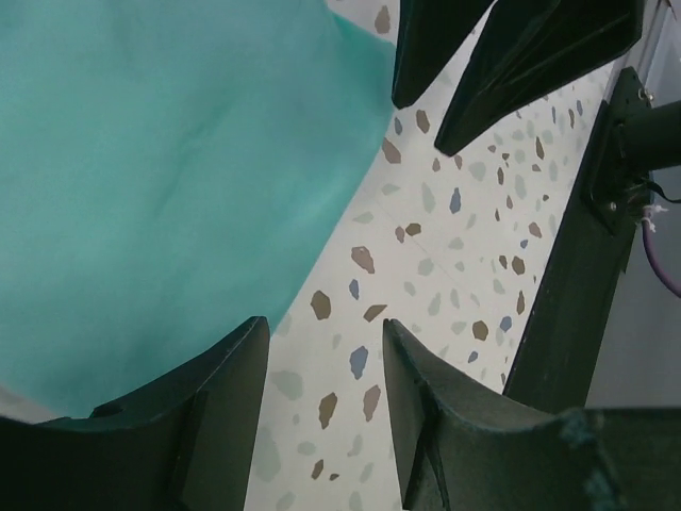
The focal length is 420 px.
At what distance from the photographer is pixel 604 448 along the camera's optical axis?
3.2 centimetres

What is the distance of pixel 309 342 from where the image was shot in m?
0.223

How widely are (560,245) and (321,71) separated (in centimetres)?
27.1

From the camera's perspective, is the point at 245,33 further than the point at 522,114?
No

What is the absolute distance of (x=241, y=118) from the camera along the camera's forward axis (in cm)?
19.7

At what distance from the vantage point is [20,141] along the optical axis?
0.146 meters

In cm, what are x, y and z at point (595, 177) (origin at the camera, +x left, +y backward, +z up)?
(-24.3, -40.2, 8.0)

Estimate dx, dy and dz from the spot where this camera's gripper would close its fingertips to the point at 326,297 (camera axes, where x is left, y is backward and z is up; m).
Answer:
(0.004, -0.082, 0.003)

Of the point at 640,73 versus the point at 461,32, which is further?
the point at 640,73

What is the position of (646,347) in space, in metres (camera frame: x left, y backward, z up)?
(-0.343, -0.469, -0.101)

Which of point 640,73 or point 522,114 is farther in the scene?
point 640,73

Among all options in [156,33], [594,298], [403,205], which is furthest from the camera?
[594,298]

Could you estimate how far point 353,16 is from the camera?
25.0 centimetres

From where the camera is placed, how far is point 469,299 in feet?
0.988

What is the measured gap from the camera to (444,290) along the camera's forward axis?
0.286 metres

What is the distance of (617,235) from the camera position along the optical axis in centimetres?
43.2

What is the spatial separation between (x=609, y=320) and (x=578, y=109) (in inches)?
8.51

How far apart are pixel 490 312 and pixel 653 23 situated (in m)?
0.499

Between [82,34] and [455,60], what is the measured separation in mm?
242

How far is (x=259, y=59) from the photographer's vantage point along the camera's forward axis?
20.6 centimetres

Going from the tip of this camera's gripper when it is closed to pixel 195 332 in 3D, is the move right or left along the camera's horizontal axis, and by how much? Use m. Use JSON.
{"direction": "left", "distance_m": 0.059}

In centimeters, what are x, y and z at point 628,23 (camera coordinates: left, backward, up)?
(-9.8, -14.3, 8.2)

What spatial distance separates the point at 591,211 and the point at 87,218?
16.66 inches

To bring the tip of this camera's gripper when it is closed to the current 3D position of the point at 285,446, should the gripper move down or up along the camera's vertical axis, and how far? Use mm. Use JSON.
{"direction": "down", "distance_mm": 72}

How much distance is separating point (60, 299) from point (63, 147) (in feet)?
0.189

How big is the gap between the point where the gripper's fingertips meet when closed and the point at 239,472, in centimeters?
5.5

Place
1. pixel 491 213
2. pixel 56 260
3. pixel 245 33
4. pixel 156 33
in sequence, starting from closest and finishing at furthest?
pixel 56 260 → pixel 156 33 → pixel 245 33 → pixel 491 213
